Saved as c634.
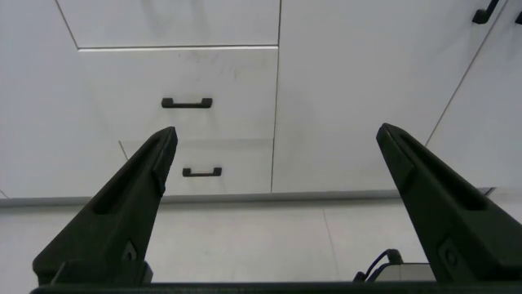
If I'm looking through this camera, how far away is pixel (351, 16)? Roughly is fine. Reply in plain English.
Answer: Around 47 centimetres.
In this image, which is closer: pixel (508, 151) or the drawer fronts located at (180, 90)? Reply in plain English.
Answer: The drawer fronts located at (180, 90) is closer.
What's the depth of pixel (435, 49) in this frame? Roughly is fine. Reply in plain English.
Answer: Maybe 52 centimetres.
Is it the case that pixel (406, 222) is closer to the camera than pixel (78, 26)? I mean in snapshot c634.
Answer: no
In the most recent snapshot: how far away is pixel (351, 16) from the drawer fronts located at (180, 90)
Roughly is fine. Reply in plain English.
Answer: Around 35 centimetres.
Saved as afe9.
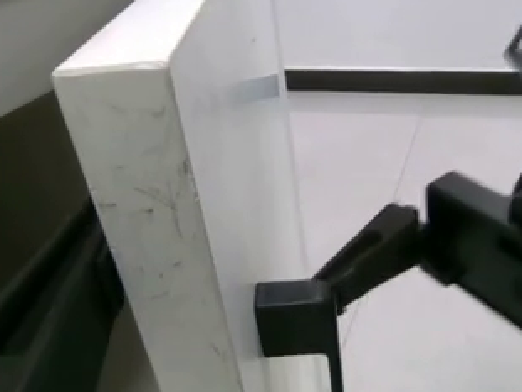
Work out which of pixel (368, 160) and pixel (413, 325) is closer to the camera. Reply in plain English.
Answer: Pixel (413, 325), by the look of it.
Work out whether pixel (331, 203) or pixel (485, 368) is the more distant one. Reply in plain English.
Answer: The more distant is pixel (331, 203).
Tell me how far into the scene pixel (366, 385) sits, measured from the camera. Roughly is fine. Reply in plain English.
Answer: Pixel (366, 385) sits about 92 centimetres away.
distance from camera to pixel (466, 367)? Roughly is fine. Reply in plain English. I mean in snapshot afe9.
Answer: 92 centimetres, roughly.
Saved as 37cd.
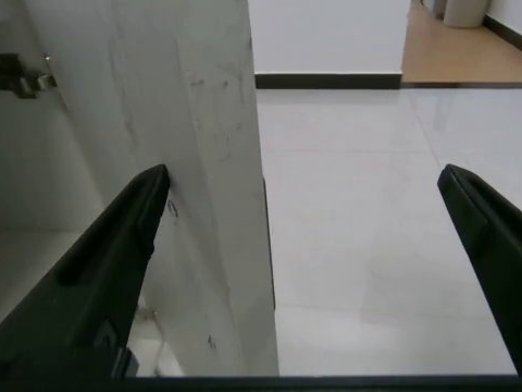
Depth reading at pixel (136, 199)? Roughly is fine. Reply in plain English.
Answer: Estimated at 11 centimetres.
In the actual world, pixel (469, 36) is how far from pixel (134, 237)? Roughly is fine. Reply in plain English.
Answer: It's about 243 centimetres.
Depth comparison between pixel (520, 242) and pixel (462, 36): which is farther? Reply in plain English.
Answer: Pixel (462, 36) is deeper.
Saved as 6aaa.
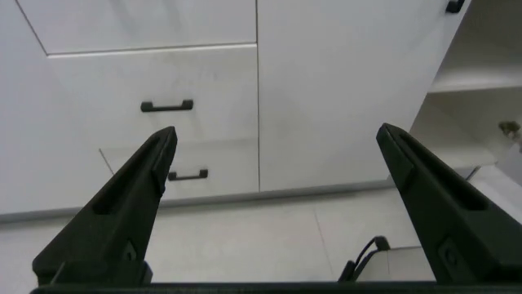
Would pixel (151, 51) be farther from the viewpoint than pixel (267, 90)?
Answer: no
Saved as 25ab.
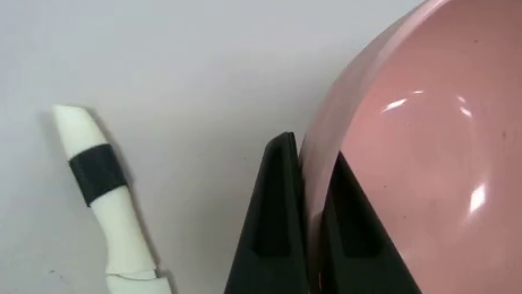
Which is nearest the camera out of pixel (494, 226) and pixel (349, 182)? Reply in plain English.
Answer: It looks like pixel (349, 182) is nearer.
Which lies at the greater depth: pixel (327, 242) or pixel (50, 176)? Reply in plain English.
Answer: It's pixel (50, 176).
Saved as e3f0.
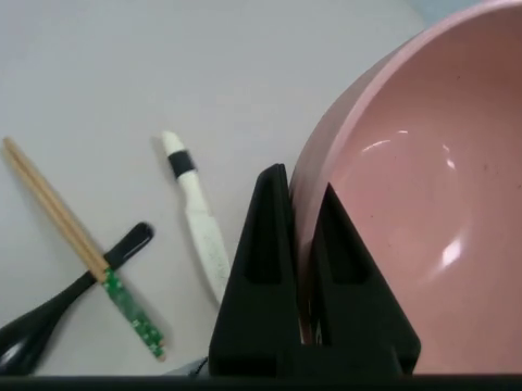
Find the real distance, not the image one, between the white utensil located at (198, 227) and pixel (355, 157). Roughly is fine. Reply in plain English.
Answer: My estimate is 22 centimetres.
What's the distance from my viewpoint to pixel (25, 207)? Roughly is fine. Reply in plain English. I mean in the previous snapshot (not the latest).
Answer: Estimated at 21 centimetres.
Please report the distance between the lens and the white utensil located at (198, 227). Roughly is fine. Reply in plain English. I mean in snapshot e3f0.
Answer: The white utensil located at (198, 227) sits about 34 centimetres away.
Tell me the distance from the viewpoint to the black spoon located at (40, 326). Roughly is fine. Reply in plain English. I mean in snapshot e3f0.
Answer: That's 25 centimetres.
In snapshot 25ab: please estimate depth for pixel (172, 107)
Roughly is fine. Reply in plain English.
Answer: Estimated at 25 centimetres.
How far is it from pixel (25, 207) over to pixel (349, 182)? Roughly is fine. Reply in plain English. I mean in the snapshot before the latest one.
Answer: 19 centimetres
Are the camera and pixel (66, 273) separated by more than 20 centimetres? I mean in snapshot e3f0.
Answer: yes
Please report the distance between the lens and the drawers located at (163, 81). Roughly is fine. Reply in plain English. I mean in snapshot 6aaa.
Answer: Somewhere near 52 centimetres.
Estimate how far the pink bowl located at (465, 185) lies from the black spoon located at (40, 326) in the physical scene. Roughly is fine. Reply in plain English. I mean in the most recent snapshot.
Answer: Just about 28 centimetres.
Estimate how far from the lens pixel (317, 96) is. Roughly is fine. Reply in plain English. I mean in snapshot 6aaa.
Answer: Roughly 58 centimetres.
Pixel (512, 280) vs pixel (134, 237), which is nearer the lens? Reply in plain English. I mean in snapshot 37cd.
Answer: That would be pixel (512, 280).
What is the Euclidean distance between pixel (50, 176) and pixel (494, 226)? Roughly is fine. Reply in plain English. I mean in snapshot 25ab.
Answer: It comes to 23 centimetres.
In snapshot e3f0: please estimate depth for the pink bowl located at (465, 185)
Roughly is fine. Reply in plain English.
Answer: 17 centimetres or so.
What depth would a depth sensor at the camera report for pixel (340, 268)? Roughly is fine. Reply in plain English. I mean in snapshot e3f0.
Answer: 9 centimetres.
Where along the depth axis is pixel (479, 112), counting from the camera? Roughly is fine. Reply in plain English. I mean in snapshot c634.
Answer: Depth: 62 centimetres.
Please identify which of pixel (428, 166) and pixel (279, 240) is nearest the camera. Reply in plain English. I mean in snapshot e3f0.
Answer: That's pixel (279, 240).
